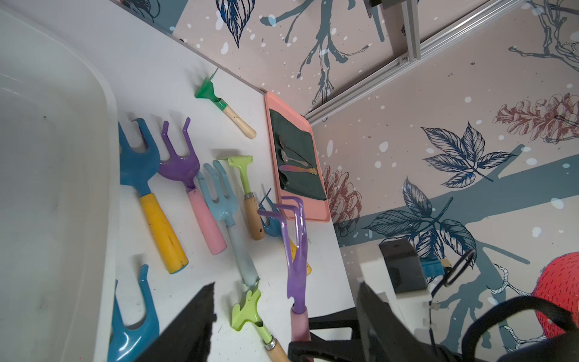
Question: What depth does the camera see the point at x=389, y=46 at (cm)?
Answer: 66.6

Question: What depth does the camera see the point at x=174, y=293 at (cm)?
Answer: 26.7

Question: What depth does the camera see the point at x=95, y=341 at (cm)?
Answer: 15.0

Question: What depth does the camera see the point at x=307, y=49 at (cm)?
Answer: 59.8

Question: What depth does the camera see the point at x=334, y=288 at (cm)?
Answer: 59.0

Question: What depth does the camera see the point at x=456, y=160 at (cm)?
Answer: 59.7

